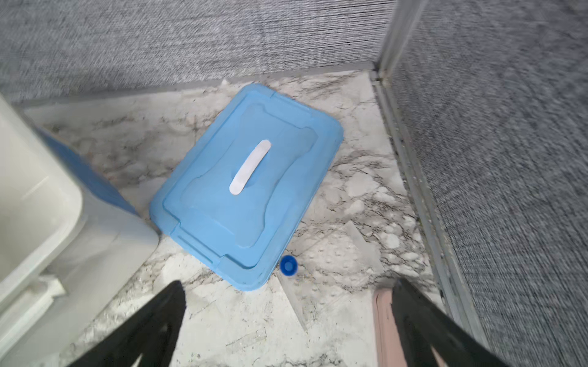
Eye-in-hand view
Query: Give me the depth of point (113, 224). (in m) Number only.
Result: 0.243
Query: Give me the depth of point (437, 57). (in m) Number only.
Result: 0.354
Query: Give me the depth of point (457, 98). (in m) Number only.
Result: 0.323
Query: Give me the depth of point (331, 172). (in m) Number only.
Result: 0.375
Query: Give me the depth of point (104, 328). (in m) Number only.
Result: 0.299
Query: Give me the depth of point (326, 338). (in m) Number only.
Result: 0.281
